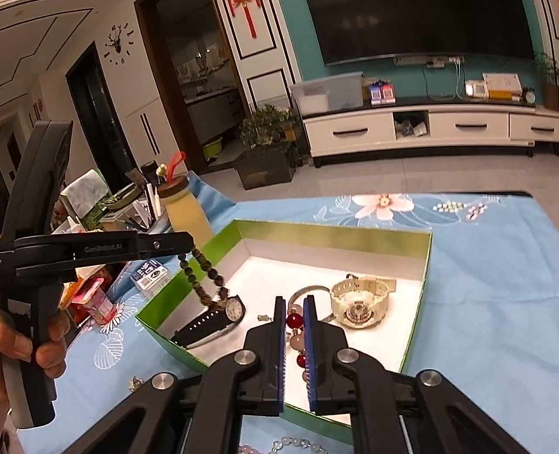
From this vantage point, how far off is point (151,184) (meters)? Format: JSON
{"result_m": 0.51}
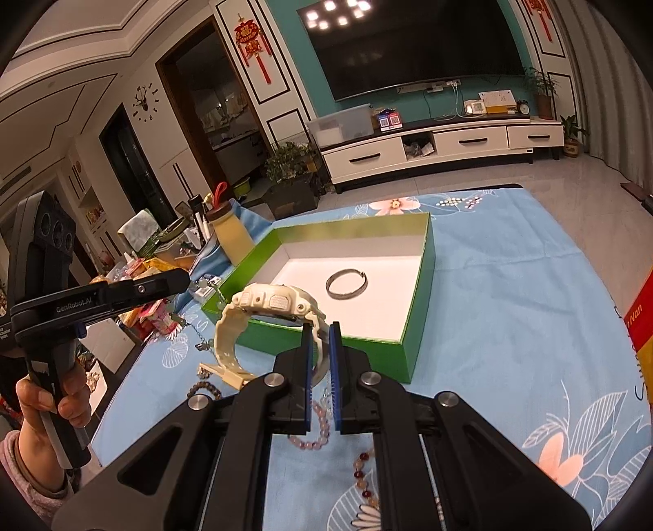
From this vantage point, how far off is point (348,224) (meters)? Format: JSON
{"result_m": 0.37}
